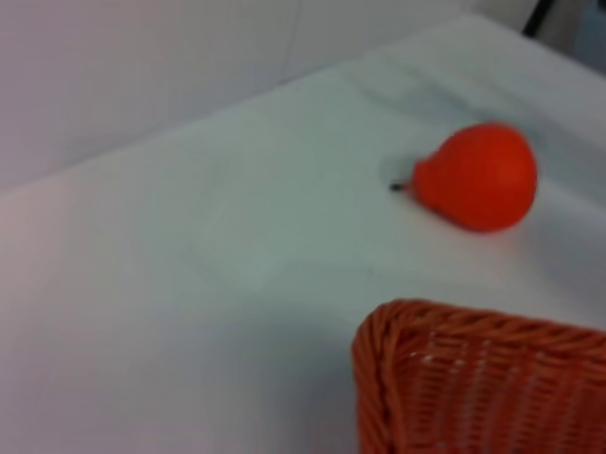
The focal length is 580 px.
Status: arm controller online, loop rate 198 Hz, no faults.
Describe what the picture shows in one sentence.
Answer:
A red, pear-shaped object with a dark stem lies on a pale surface, with part of a reddish-orange woven basket in the lower right corner.
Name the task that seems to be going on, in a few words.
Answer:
Probably putting fruit in a basket
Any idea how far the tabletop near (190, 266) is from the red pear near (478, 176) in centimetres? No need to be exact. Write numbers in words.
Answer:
twenty-two centimetres
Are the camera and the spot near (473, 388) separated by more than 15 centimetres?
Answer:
yes
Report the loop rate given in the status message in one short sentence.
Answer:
The loop rate is 198 Hz.
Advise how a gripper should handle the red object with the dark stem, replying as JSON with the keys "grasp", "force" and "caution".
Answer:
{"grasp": "close around the wide rounded body", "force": "gentle", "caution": "it may roll, and the thin stem should not be used to lift it"}
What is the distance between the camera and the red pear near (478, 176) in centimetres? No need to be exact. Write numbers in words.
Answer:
forty-three centimetres
